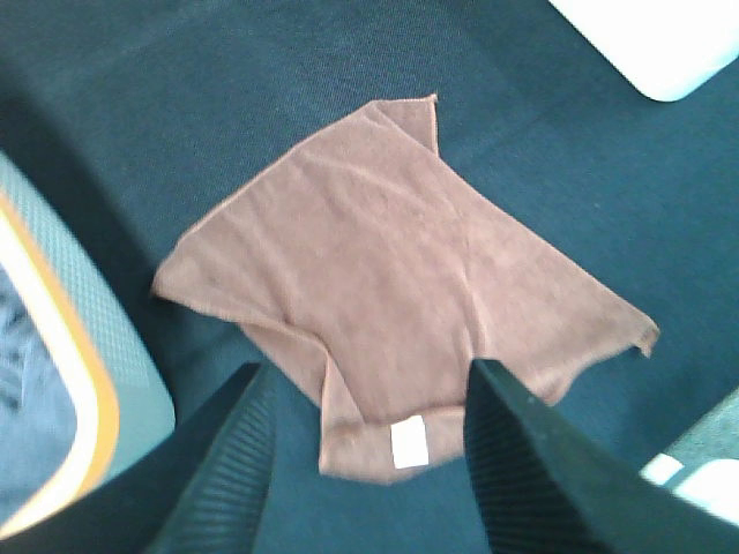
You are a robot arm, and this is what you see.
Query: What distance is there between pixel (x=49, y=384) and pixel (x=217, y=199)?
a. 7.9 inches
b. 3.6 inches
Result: a
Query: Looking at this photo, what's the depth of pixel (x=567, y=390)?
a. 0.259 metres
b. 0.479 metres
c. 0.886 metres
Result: b
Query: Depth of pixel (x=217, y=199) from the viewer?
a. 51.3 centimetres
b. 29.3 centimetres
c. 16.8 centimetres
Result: a
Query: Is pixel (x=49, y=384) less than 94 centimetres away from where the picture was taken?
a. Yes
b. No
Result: a
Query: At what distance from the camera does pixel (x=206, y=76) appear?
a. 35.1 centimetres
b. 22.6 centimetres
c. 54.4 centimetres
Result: c
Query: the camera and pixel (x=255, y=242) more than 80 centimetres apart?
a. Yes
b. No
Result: b
